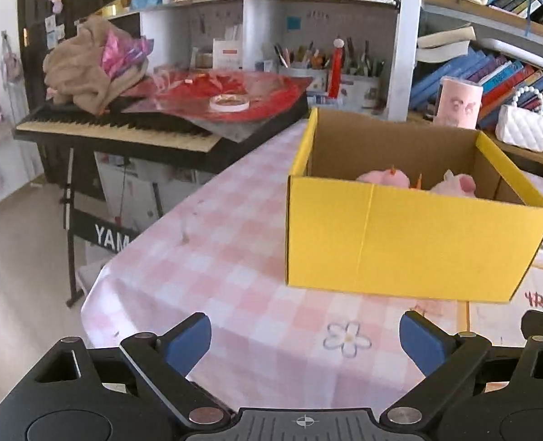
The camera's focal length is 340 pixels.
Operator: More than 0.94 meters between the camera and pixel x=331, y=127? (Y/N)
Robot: N
